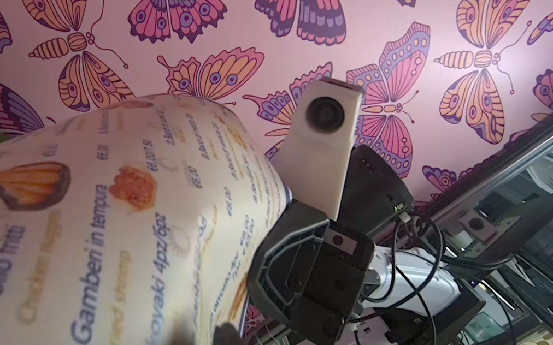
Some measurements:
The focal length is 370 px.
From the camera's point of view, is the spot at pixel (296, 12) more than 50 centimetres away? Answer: yes
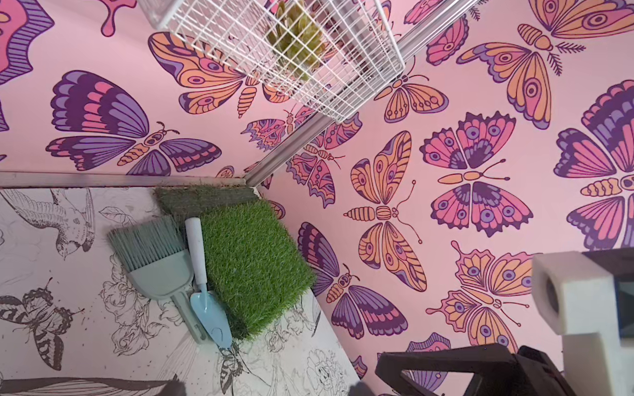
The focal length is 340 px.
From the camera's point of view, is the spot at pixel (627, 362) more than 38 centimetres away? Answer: no
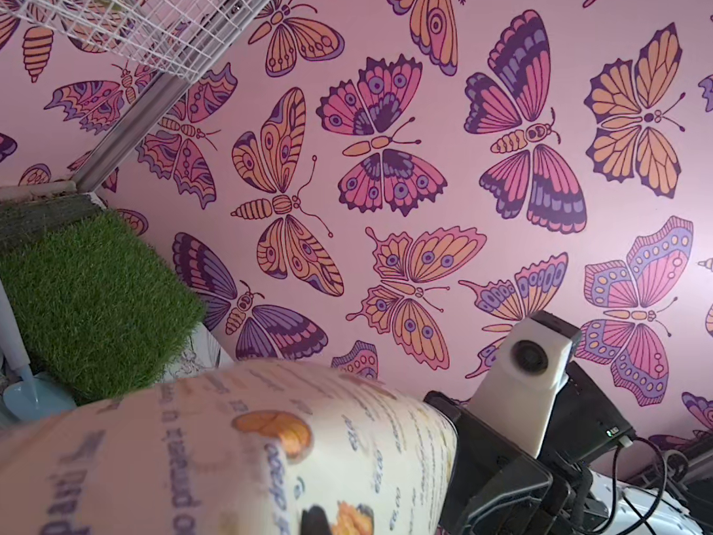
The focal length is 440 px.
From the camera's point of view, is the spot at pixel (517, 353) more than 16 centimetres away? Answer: yes
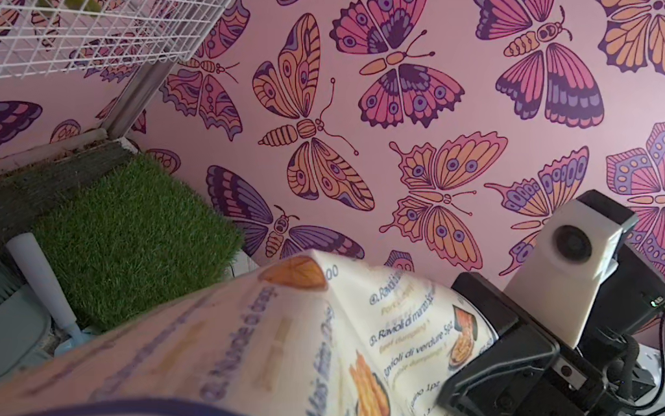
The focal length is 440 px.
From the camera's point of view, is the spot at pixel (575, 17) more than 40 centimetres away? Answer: yes
